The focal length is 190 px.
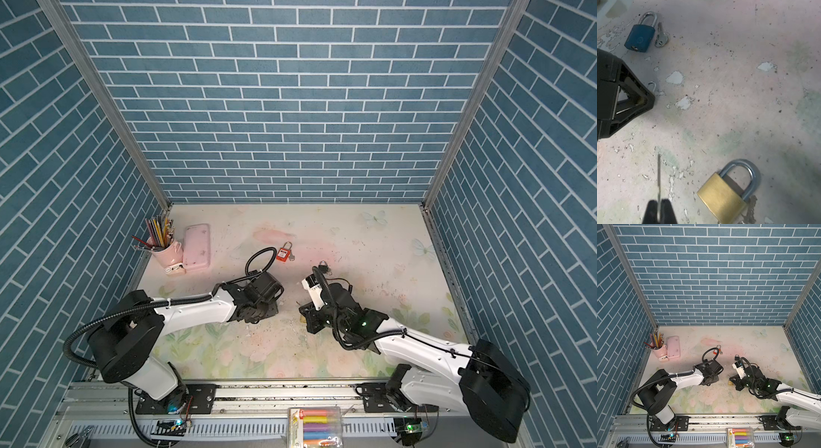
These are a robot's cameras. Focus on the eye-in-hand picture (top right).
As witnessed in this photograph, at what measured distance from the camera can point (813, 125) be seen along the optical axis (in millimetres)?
201

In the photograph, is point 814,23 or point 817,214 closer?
point 817,214

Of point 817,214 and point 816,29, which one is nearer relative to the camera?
point 817,214

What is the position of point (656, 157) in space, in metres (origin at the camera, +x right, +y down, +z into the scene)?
(-0.060, 0.048, 0.210)

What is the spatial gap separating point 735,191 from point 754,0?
0.21 meters

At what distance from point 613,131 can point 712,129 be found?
104 millimetres

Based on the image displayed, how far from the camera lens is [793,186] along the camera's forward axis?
7.40 inches

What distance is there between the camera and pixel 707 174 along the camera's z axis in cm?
19.8

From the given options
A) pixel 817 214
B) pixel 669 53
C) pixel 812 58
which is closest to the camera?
pixel 817 214

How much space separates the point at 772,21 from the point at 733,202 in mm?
187

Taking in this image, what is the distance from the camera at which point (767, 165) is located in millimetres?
195

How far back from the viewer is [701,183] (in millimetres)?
196

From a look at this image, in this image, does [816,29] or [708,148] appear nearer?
[708,148]

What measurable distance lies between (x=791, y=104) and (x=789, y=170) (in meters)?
0.06

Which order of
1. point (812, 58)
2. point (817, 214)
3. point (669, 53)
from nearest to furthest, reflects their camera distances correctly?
point (817, 214), point (812, 58), point (669, 53)

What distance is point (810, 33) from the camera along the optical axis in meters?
0.23

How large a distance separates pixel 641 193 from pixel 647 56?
16.7 centimetres

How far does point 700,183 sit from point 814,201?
0.09 metres

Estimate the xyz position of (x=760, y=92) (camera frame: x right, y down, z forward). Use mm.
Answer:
(49, -19, 216)

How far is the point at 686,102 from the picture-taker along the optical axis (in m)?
0.22

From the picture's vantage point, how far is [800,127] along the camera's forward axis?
0.20 meters

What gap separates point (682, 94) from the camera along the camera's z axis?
22.8 centimetres

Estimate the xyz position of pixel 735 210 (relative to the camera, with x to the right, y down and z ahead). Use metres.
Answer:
(0.019, 0.078, 0.178)
